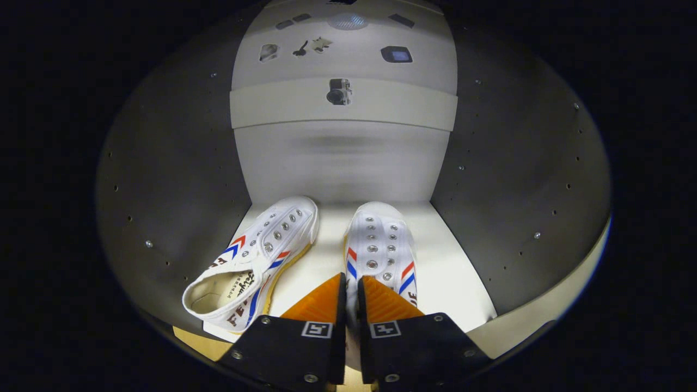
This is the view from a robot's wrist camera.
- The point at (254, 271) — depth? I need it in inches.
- 5.2 in
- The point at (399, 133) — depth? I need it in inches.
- 9.2 in
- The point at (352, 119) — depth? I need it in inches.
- 8.5 in
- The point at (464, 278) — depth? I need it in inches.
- 7.0 in
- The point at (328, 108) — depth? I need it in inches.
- 8.0 in
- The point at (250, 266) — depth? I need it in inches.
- 5.3 in
